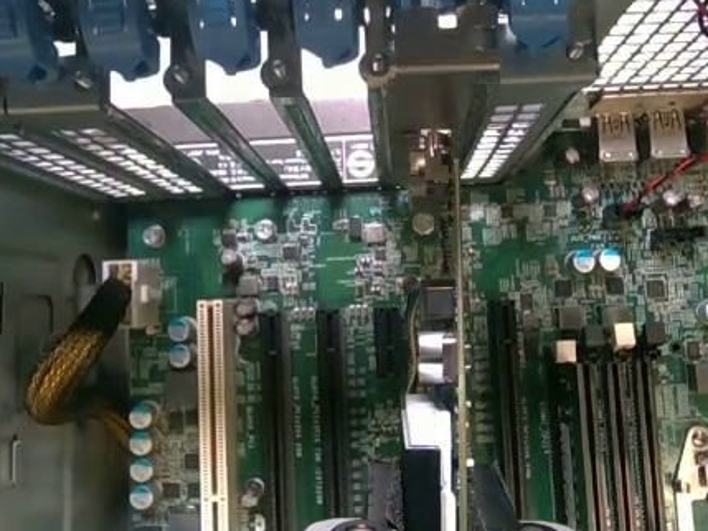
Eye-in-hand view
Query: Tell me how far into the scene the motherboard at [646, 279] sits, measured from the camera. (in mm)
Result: 232 millimeters.
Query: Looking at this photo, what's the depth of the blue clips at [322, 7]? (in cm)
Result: 11.8 centimeters.
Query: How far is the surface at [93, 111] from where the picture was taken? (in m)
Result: 0.136 meters.
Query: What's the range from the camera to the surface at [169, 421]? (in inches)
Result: 9.3 inches.
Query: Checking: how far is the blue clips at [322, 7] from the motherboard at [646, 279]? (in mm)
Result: 168 millimeters.
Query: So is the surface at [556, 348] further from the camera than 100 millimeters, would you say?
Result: Yes.
